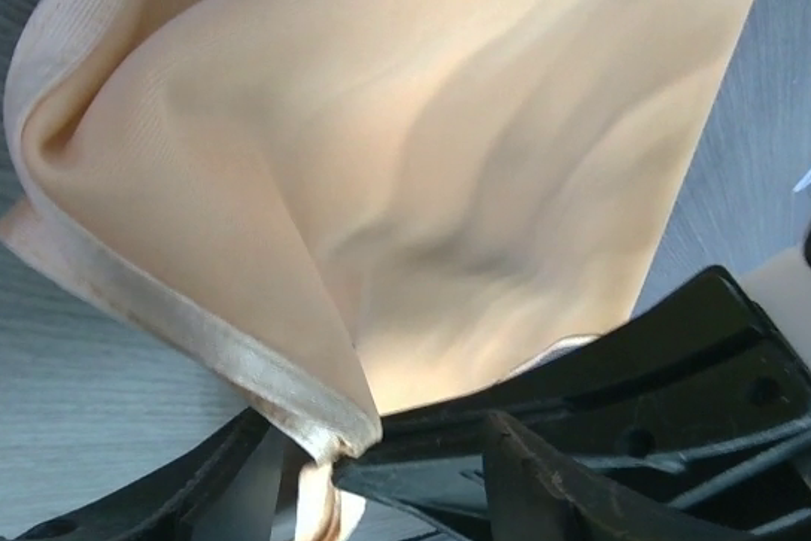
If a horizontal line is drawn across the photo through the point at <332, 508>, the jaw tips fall above it.
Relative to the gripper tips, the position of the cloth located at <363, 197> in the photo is higher.
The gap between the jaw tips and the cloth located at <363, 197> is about 6 centimeters.
